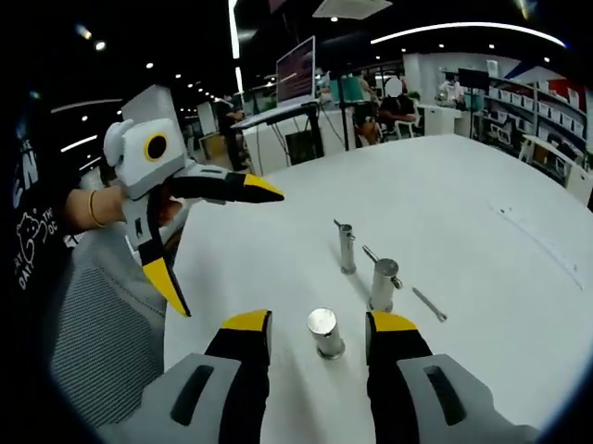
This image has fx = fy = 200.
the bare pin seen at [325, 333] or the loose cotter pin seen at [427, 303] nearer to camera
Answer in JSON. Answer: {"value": "bare pin"}
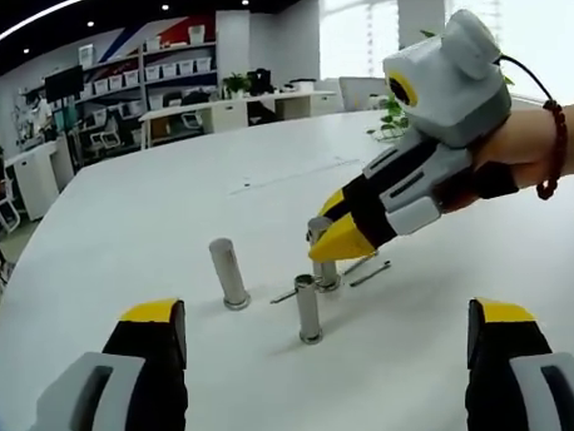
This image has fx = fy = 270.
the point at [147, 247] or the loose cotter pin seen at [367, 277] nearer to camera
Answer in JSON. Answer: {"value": "loose cotter pin seen at [367, 277]"}
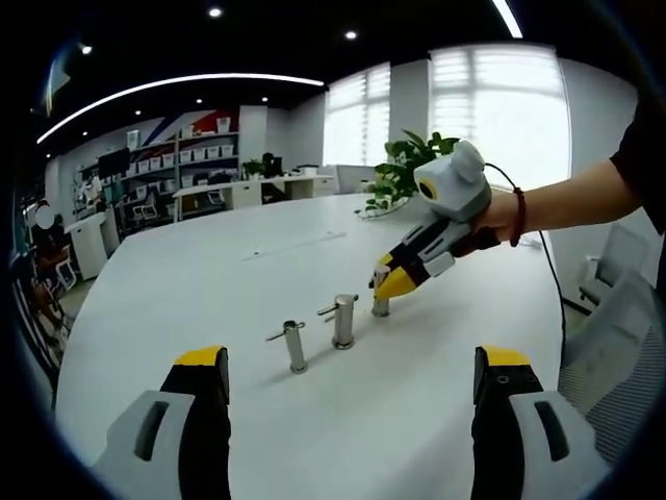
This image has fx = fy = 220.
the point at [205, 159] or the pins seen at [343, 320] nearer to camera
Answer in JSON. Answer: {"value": "pins seen at [343, 320]"}
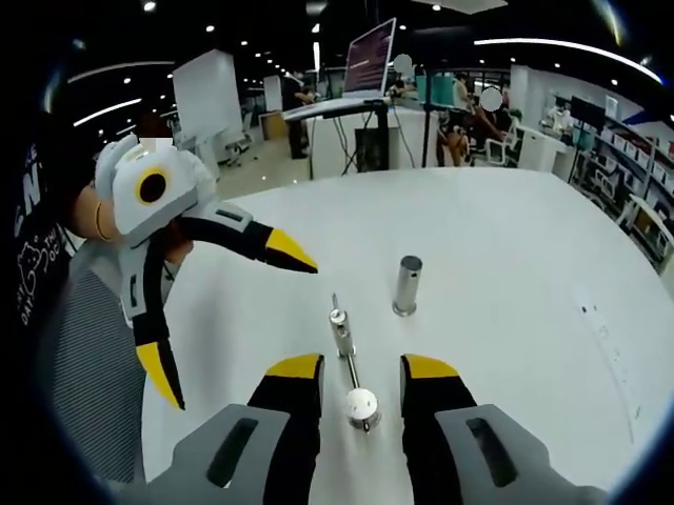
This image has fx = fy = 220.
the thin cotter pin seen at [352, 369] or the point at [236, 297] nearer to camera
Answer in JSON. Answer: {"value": "thin cotter pin seen at [352, 369]"}
